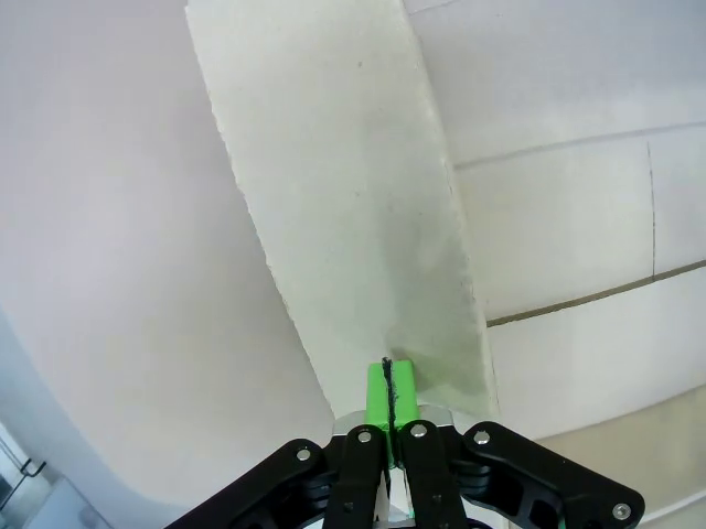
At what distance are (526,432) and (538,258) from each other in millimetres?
145

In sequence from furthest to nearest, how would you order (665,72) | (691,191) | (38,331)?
(38,331) > (691,191) > (665,72)

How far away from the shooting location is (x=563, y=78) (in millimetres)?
172

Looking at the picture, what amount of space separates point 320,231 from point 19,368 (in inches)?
107.78

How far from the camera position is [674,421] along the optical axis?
225 mm

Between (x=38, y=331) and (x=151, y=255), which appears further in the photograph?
(x=38, y=331)

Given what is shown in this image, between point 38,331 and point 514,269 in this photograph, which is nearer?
point 514,269

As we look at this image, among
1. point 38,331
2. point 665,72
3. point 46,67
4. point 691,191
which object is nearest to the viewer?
point 665,72

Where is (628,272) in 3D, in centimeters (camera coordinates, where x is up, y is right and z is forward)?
(-0.2, 17.2, 20.7)

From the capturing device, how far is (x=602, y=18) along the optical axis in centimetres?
15.2

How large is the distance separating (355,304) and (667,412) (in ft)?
0.953

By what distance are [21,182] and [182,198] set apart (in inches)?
7.23

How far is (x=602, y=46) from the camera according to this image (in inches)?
6.25

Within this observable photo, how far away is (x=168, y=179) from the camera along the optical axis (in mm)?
233

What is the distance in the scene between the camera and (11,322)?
339mm

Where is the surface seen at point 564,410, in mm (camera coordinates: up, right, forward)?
(-105, 158, 256)

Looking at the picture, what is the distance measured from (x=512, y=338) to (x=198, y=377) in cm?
23.9

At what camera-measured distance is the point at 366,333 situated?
145 mm

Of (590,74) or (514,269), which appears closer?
(590,74)

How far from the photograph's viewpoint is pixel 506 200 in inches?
8.06

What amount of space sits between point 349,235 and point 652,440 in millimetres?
286

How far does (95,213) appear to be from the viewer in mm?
254

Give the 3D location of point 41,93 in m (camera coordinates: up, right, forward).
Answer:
(0.137, -0.241, 0.220)
